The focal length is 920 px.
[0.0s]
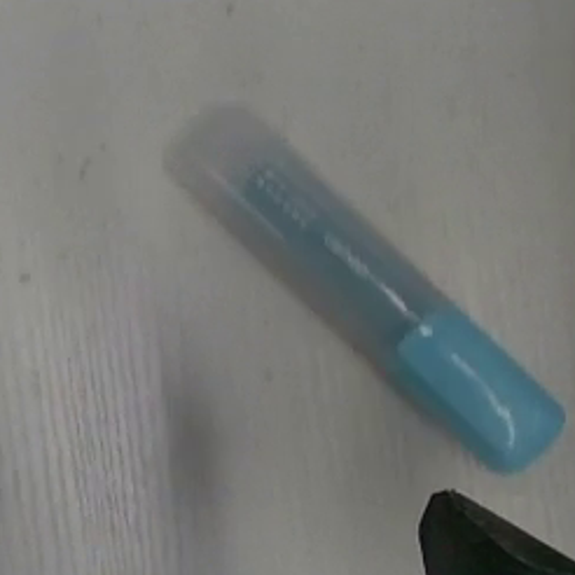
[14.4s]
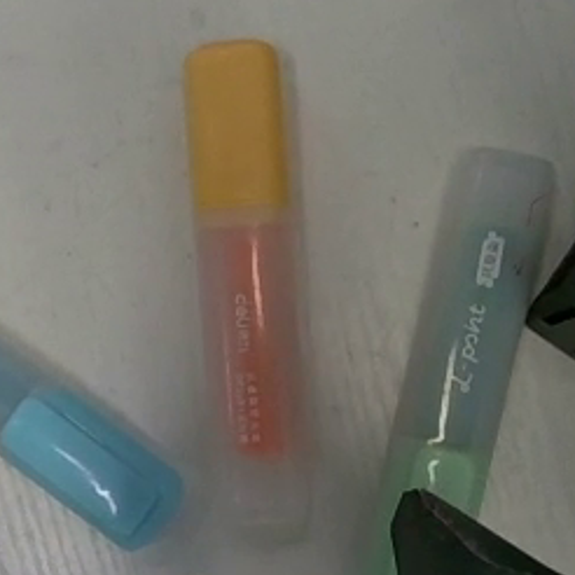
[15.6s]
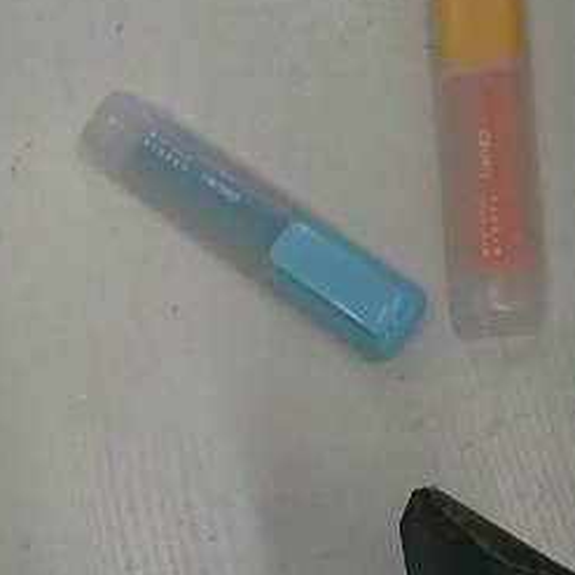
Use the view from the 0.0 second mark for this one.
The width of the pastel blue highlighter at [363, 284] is 24 mm.
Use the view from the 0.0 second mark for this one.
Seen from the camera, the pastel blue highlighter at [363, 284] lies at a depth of 226 mm.
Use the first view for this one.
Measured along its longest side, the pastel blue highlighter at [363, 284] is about 122 mm.
